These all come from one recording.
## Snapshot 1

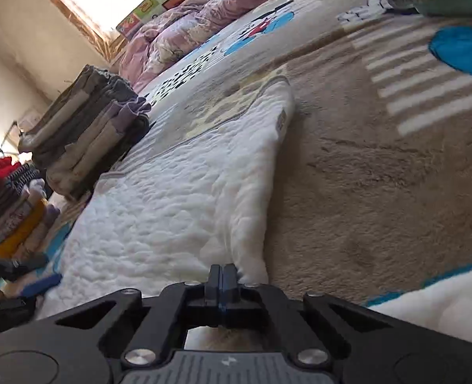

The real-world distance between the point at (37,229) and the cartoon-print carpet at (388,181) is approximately 68 centimetres.
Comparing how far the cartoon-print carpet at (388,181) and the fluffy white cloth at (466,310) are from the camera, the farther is the cartoon-print carpet.
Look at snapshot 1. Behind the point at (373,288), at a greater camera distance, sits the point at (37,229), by 46 centimetres.
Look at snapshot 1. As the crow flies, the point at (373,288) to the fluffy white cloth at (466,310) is 4 centimetres.
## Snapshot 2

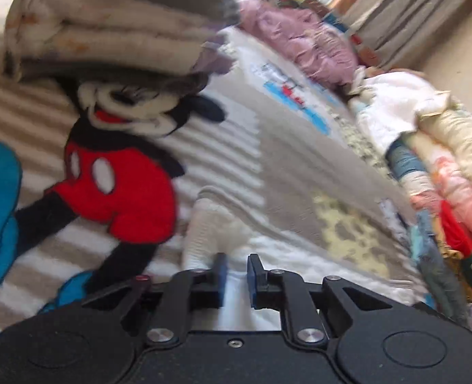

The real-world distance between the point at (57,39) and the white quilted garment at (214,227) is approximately 20 centimetres.
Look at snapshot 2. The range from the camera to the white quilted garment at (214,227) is 16 centimetres.
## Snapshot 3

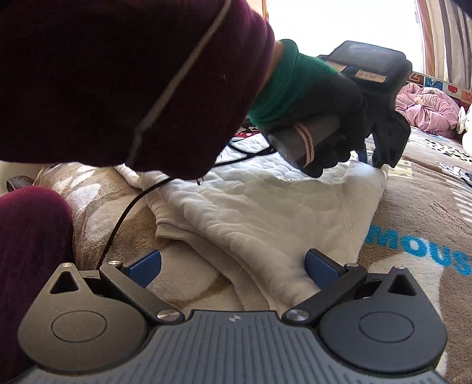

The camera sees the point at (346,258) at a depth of 13 centimetres.
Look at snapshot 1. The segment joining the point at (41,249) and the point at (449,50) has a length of 69 centimetres.
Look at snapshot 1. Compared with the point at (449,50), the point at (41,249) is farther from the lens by 35 centimetres.
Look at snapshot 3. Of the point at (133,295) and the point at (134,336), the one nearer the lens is the point at (134,336).
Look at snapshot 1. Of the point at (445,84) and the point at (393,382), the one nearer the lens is the point at (393,382).
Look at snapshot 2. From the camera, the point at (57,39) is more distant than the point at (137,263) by 2 centimetres.
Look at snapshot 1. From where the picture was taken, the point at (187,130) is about 37 centimetres away.
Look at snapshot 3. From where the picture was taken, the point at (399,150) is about 20 centimetres away.
